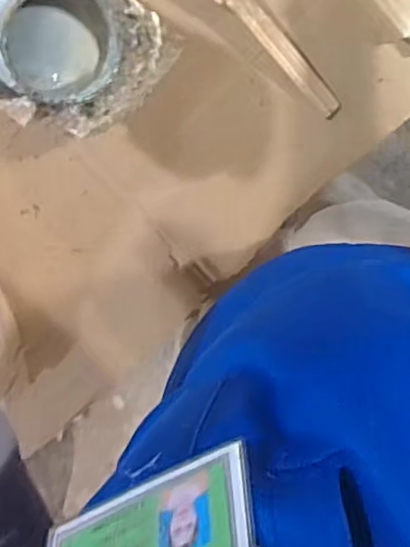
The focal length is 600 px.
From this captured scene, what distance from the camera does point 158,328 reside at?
0.685 metres

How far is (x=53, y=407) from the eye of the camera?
2.303 ft

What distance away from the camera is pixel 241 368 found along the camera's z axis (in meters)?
0.358

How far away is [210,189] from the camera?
1.979ft

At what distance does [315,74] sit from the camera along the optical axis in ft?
1.816

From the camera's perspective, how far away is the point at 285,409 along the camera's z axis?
307 mm

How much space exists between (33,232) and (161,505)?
0.419 m

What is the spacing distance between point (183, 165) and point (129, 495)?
14.19 inches

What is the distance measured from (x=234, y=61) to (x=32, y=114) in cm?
20.5

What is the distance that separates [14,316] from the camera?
67.1cm

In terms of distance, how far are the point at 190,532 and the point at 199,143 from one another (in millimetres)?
395

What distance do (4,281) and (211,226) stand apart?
0.219m

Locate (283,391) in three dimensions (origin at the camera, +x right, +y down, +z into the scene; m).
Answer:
(0.042, 0.057, 0.319)

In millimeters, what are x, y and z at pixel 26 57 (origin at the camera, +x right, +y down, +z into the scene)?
(-127, -157, 434)

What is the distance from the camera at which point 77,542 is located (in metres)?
0.297

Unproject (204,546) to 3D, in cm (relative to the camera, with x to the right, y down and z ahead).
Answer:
(0.2, 10.2, 26.0)

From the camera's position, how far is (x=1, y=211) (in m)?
0.642

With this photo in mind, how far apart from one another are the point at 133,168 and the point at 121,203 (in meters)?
0.042
